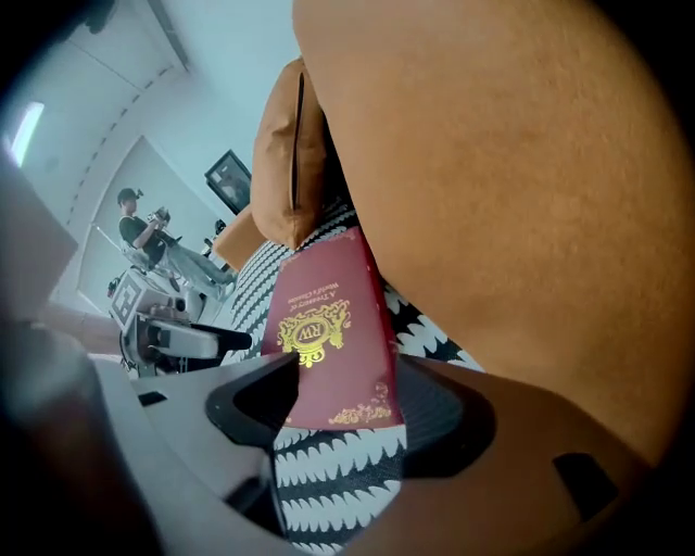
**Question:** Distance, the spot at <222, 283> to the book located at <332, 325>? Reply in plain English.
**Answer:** Roughly 237.1 cm in a straight line.

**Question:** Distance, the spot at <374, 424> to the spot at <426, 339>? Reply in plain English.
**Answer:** Roughly 11.0 cm in a straight line.

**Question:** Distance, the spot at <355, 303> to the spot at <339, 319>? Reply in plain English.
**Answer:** Roughly 2.6 cm in a straight line.

